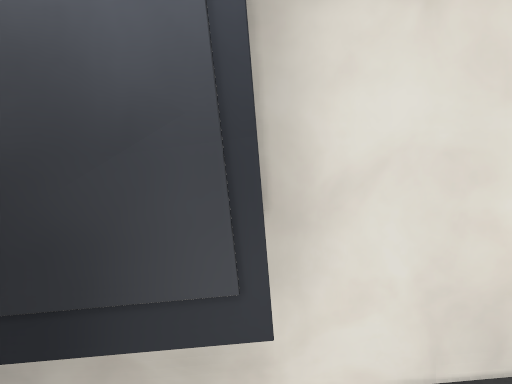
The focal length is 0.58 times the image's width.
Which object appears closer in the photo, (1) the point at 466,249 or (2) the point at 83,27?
(2) the point at 83,27

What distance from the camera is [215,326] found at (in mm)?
410

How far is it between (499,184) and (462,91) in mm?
313

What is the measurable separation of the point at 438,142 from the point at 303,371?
89.0 cm

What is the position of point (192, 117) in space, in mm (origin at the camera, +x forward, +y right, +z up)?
(332, -70, 82)

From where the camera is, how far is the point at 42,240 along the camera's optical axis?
14.43 inches

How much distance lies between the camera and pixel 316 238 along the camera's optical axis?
94.6cm

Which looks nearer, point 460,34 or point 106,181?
point 106,181

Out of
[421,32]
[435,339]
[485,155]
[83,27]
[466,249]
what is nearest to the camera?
[83,27]

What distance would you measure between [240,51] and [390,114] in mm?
665

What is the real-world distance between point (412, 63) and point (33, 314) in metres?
0.971

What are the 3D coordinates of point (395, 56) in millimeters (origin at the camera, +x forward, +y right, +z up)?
(809, 373, 363)

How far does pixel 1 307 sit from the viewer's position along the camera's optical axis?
1.279 ft

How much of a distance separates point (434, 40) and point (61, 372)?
157.2cm

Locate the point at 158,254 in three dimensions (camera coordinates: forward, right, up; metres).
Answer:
(0.375, -0.121, -0.078)

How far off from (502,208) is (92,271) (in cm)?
111.6

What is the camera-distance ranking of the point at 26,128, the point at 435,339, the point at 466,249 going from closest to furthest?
1. the point at 26,128
2. the point at 466,249
3. the point at 435,339

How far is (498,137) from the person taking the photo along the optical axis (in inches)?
34.44

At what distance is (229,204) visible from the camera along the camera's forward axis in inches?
14.24

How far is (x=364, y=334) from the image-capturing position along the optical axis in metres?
1.048

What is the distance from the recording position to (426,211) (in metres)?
0.931

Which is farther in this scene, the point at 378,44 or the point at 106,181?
the point at 378,44

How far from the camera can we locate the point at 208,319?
16.03 inches
